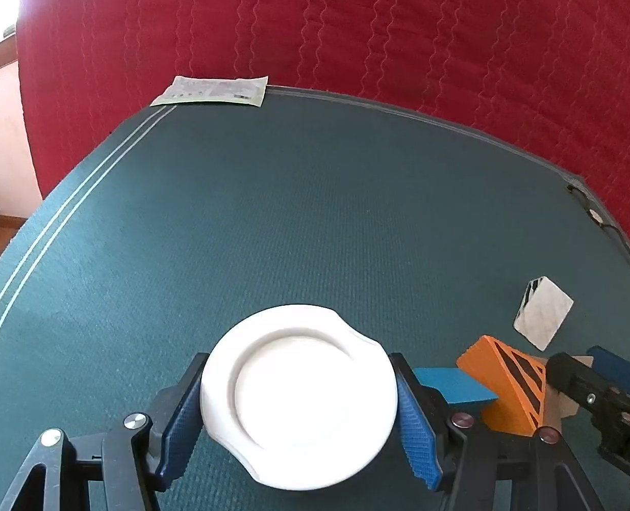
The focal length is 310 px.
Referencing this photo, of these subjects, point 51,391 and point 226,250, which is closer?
point 51,391

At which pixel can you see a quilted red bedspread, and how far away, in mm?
(402, 20), 355 mm

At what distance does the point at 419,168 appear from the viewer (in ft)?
0.955

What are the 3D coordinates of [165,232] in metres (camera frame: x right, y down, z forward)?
(-0.093, -0.015, 0.180)

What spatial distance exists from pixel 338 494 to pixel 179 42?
55.8 cm

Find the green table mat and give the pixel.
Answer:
(249, 223)

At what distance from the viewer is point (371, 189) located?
24.6cm

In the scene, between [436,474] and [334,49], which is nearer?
[436,474]

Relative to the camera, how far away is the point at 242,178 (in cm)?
23.1

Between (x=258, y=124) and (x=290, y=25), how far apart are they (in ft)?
0.691

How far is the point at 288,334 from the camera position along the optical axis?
110 mm

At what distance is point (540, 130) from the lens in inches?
16.97

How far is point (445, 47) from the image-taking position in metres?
0.375

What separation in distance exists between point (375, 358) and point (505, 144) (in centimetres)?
50.2

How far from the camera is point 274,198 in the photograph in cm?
21.8

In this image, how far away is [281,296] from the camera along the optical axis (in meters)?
0.160

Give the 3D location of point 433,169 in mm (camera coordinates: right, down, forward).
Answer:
(121, -88, 296)

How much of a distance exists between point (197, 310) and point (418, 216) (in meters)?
0.171

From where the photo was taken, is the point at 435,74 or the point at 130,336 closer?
the point at 130,336
